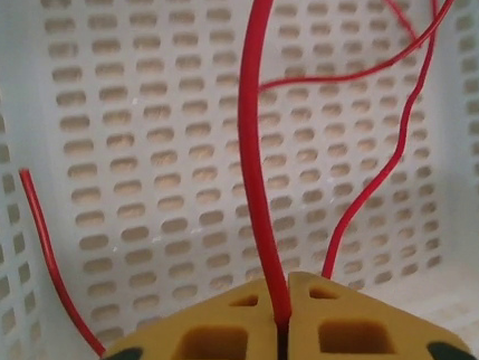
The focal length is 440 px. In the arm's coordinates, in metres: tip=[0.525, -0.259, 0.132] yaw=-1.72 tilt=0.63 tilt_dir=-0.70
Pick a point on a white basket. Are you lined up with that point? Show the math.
White basket: pixel (126, 116)
Where the gripper would land if lowered vertically: (198, 230)
Offset right in the picture ~ -0.030 m
Offset up in the picture ~ 0.047 m
Picture right, in the arm's axes = (cos(yaw), sin(yaw)) = (cos(-1.72), sin(-1.72)) = (-0.149, -0.989)
Picture up, in the arm's axes = (-sin(yaw), cos(yaw)) = (0.989, -0.149)
Move = offset right * picture right + offset up * picture up = -0.030 * (-0.149, -0.989) + 0.047 * (0.989, -0.149) = (0.051, 0.023) m
Goal = tip + move = (0.525, -0.259) + (0.051, 0.023) = (0.576, -0.236) m
Distance to move = sqrt(0.051**2 + 0.023**2) = 0.056 m
Lined up (within 0.02 m)? 0.056 >= 0.02, so no
